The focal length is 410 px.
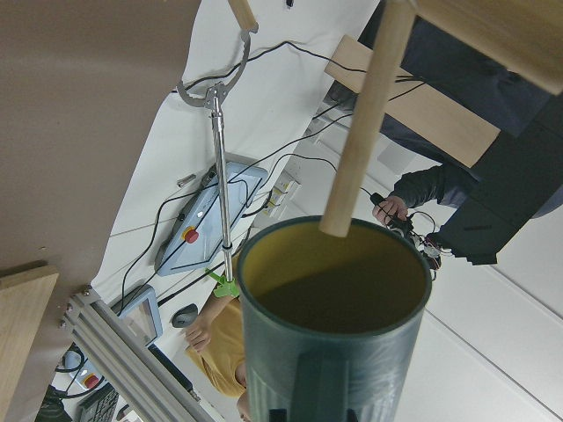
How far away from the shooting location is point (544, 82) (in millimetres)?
114

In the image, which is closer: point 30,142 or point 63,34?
point 63,34

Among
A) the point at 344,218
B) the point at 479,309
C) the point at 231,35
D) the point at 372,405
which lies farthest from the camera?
the point at 479,309

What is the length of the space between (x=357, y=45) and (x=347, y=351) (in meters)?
0.911

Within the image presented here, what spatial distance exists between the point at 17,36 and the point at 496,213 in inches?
33.64

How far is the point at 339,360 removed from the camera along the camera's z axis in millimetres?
140

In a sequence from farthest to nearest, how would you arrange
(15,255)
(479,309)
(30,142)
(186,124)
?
(479,309) > (186,124) > (15,255) > (30,142)

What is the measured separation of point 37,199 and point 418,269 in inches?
13.99

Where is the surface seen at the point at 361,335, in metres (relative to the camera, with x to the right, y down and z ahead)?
(0.027, 0.041, 0.138)

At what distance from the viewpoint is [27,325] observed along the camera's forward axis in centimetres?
46.7

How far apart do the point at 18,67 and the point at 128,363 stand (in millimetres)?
352

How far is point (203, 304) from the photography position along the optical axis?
4.668 feet

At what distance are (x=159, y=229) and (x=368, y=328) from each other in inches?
26.84

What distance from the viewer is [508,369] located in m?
2.159

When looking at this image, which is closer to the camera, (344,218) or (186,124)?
(344,218)

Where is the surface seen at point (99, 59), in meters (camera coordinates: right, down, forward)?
(-0.150, -0.127, 0.337)

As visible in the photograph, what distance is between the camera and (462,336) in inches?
88.30

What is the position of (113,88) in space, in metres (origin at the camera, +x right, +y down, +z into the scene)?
(-0.151, -0.113, 0.368)

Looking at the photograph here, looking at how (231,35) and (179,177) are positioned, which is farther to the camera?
(179,177)

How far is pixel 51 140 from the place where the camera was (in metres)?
0.352

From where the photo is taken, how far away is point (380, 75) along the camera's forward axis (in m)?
0.123

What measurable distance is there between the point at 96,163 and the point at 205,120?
0.317 m

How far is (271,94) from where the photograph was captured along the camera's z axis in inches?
32.86
